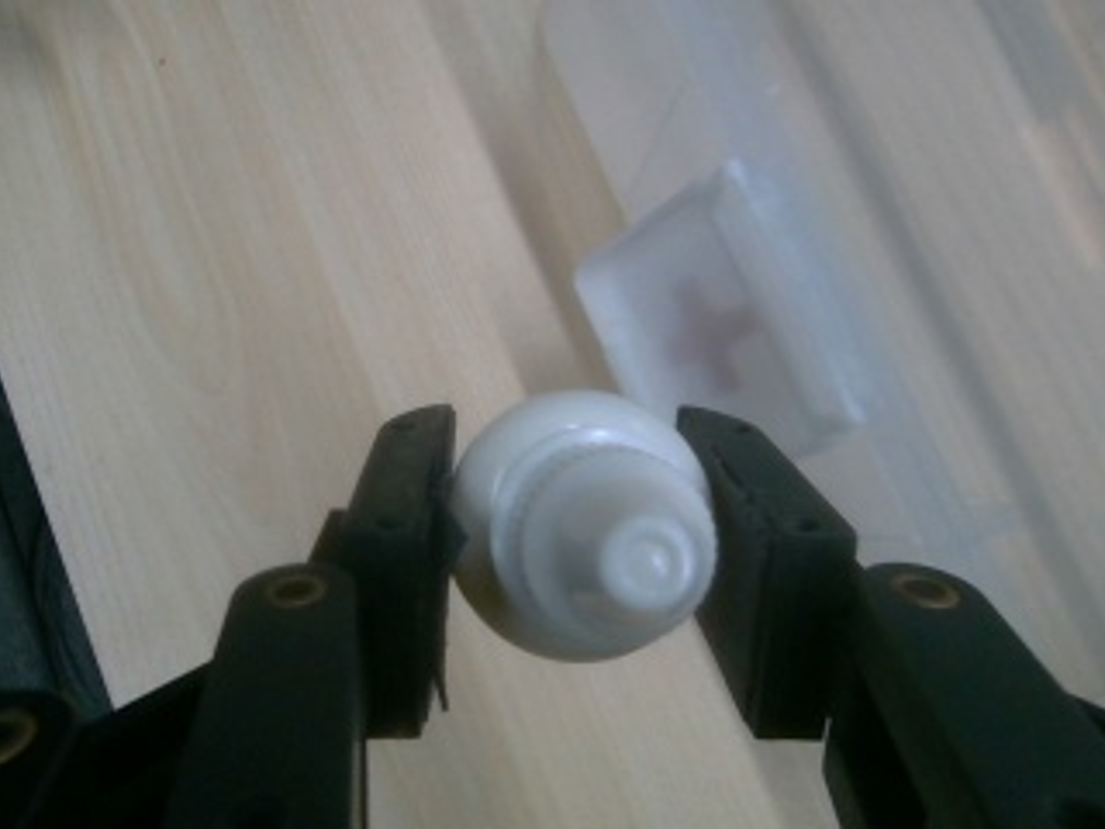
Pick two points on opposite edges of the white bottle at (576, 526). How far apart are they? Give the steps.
Physical size ≈ 2.8 cm
Edges: (460, 526), (713, 526)
Size in the image = 713 - 460 = 253 px
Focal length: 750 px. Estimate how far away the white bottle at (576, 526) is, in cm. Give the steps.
Depth = focal length · physical size / size in the image = 750 · 2.8 / 253 = 8.3 cm
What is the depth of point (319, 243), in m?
0.25
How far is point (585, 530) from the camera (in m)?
0.08
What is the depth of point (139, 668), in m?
0.23
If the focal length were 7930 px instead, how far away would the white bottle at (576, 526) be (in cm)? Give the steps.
Depth = focal length · physical size / size in the image = 7930 · 2.8 / 253 = 87.8 cm
